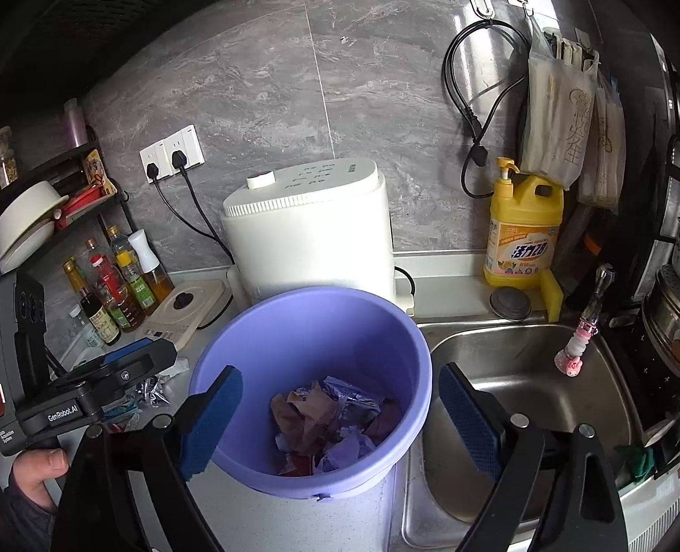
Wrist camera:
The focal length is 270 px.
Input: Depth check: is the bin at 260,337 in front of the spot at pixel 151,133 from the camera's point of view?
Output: Yes.
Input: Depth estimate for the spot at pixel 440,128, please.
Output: 15.0 in.
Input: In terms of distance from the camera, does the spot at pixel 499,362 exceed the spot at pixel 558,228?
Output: Yes.
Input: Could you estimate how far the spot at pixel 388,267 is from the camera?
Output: 13.0 in.
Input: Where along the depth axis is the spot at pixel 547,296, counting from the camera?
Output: 14.8 in.
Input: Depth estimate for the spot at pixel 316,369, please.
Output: 12.4 in.
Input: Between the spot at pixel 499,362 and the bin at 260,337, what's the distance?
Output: 16.8 in.
